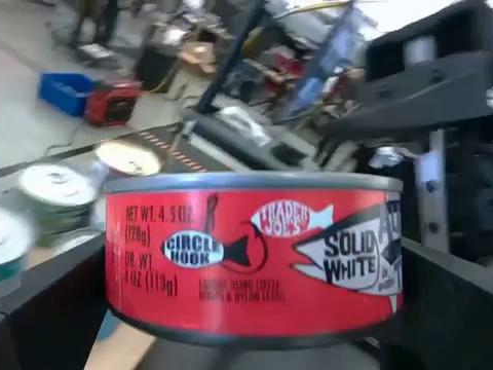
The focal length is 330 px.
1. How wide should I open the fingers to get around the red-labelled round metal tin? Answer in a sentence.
The physical width of the red-labelled round metal tin comes out to 0.035 metres.
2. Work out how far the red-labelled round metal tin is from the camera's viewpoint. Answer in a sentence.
From the look of it, the red-labelled round metal tin is 0.068 metres from the camera.
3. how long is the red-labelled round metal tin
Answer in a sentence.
The estimated length of the red-labelled round metal tin is 0.073 metres.
